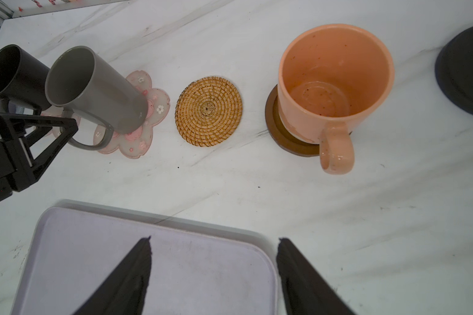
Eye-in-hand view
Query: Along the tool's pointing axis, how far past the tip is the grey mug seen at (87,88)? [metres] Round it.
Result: 0.17
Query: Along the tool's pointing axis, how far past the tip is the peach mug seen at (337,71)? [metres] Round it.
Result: 0.18
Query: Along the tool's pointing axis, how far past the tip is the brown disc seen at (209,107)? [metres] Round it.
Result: 0.24
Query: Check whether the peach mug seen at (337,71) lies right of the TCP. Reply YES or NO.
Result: YES
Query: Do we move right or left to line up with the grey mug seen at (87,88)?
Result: left
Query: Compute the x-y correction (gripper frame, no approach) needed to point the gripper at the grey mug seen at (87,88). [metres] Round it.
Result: left: 0.15, up: 0.03
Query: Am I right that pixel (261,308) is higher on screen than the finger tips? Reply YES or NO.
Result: NO
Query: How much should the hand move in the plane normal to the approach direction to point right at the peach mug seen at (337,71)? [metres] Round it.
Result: right: 0.14, up: 0.05
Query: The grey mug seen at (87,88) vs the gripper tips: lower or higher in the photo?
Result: higher
